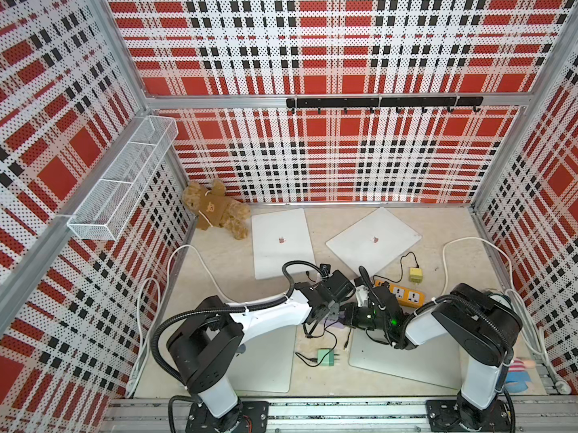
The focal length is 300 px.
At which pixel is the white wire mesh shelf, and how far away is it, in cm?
(101, 214), 69.5 cm
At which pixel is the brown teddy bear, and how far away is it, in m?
(212, 207), 1.115 m
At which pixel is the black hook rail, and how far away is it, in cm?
(371, 103), 90.0 cm
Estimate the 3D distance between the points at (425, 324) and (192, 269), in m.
0.802
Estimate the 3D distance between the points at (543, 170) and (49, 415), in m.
1.387
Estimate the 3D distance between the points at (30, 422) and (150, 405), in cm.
25.5
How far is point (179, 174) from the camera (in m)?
1.104
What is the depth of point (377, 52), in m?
0.821
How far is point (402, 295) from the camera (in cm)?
94.0
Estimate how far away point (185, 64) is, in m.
0.843
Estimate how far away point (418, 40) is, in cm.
79.9
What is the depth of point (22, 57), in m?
0.561
